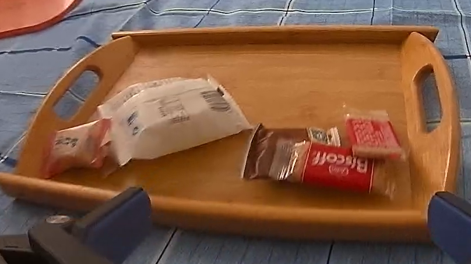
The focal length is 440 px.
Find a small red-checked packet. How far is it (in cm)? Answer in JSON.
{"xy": [373, 135], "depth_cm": 31.4}
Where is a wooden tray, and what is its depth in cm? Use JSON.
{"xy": [277, 60], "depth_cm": 44.8}
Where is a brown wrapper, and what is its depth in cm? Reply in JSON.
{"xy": [280, 159], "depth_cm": 30.2}
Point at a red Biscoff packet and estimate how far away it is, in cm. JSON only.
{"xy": [341, 170], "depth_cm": 28.9}
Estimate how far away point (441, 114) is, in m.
0.34
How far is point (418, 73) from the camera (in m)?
0.38
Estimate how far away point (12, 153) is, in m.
0.36
